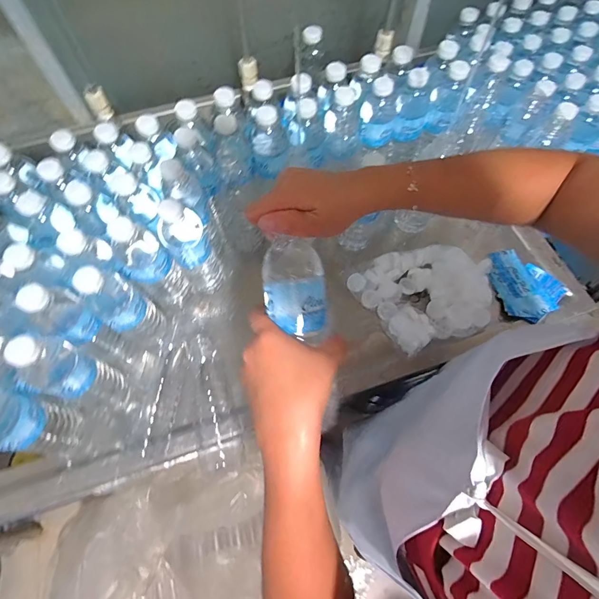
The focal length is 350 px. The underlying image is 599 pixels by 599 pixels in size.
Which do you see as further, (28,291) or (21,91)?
(21,91)

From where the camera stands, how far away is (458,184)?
342mm

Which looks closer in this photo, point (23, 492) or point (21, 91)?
point (23, 492)

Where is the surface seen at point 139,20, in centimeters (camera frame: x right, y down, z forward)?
(-30.6, -53.4, 67.4)

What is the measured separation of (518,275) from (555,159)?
33.0 centimetres

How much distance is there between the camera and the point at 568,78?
0.615m

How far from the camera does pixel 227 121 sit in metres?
0.545

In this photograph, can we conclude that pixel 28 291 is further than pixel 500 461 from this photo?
Yes

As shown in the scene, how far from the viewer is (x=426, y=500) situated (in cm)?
25.6

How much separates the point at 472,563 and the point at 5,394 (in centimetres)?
49.1

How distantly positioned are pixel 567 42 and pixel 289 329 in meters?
0.815

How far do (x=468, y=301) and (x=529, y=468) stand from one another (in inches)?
15.77

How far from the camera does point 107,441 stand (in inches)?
21.61

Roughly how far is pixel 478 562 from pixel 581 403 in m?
0.115

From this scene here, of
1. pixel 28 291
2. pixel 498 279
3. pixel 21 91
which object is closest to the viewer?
pixel 28 291

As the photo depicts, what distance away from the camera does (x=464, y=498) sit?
230 millimetres

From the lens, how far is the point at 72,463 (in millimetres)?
511

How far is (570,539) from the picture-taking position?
0.180 metres

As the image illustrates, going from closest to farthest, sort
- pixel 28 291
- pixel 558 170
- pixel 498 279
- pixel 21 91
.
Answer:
pixel 558 170
pixel 28 291
pixel 498 279
pixel 21 91

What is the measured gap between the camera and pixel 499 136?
26.77 inches

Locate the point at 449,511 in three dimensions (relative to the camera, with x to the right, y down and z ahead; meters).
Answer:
(0.100, 0.140, 0.233)

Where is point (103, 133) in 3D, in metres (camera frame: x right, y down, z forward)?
(-0.286, -0.243, 0.514)

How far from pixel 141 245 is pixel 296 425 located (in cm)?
35.3
